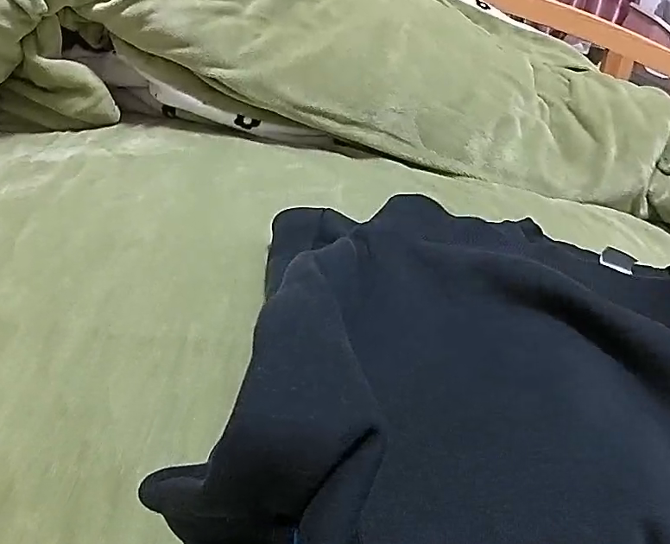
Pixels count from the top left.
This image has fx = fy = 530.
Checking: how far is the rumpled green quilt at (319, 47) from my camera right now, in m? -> Depth: 0.55 m.
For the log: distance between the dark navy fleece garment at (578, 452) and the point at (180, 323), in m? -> About 0.20 m apart.
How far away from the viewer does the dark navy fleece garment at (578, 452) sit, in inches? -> That's 6 in.
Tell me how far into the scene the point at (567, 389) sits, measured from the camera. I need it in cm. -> Depth: 18 cm.
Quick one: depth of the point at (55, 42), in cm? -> Roughly 52 cm.
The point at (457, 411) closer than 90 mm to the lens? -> Nope.
